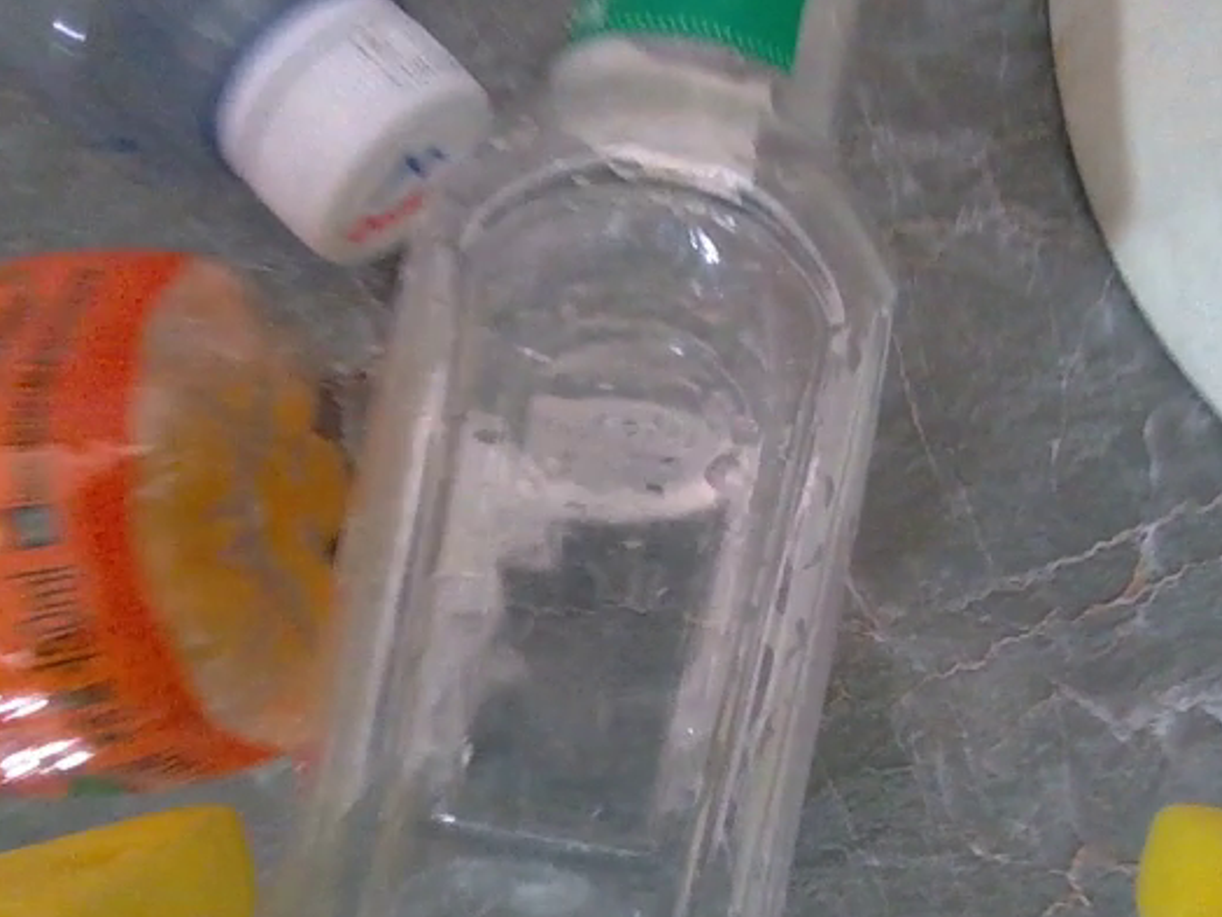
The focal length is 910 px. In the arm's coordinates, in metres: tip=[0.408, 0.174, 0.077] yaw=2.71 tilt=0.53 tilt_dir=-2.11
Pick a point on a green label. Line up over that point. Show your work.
Green label: pixel (738, 1)
Going straight down, the gripper lands at: (696, 848)
Gap right in the picture ~ 0.006 m
Gap up in the picture ~ 0.097 m
Picture right, in the arm's axes = (cos(yaw), sin(yaw)) = (cos(2.71), sin(2.71)) = (-0.908, 0.418)
Picture up, in the arm's axes = (-sin(yaw), cos(yaw)) = (-0.418, -0.908)
Move = gap right * picture right + gap up * picture up = 0.006 * (-0.908, 0.418) + 0.097 * (-0.418, -0.908) = (-0.046, -0.086) m
Goal = tip + move = (0.408, 0.174) + (-0.046, -0.086) = (0.362, 0.088) m
Distance to move = sqrt((-0.046)**2 + (-0.086)**2) = 0.098 m
Lined up before the move (within 0.02 m)? 0.098 >= 0.02, so no
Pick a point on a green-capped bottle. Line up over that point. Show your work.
Green-capped bottle: pixel (602, 530)
Going straight down, the gripper lands at: (696, 848)
Gap right in the picture ~ -0.010 m
Gap up in the picture ~ 0.033 m
Picture right, in the arm's axes = (cos(yaw), sin(yaw)) = (cos(2.71), sin(2.71)) = (-0.908, 0.418)
Picture up, in the arm's axes = (-sin(yaw), cos(yaw)) = (-0.418, -0.908)
Move = gap right * picture right + gap up * picture up = -0.010 * (-0.908, 0.418) + 0.033 * (-0.418, -0.908) = (-0.005, -0.034) m
Goal = tip + move = (0.408, 0.174) + (-0.005, -0.034) = (0.403, 0.140) m
Distance to move = sqrt((-0.005)**2 + (-0.034)**2) = 0.034 m
Lined up before the move (within 0.02 m)? 0.034 >= 0.02, so no
